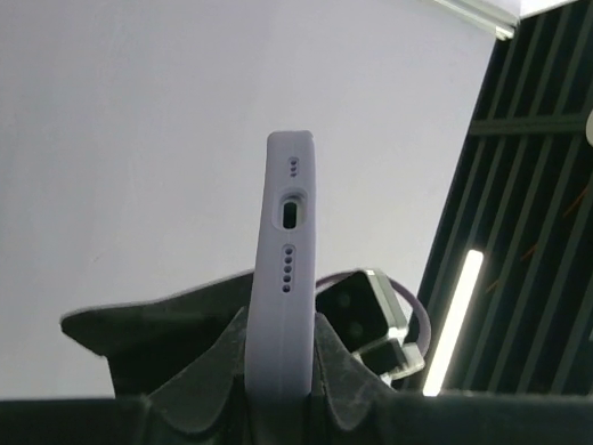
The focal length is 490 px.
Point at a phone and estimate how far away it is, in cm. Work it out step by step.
Pixel: (277, 375)
Edges: (246, 326), (312, 328)
Size in the image = √((312 − 246)² + (328 − 326)²) = 66 px
Physical size ≈ 1.3 cm
Depth = focal length × physical size ÷ size in the image = 490 × 1.3 ÷ 66 = 9.7 cm
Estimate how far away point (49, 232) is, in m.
0.766
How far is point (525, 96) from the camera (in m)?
2.438
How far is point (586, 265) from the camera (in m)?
1.980
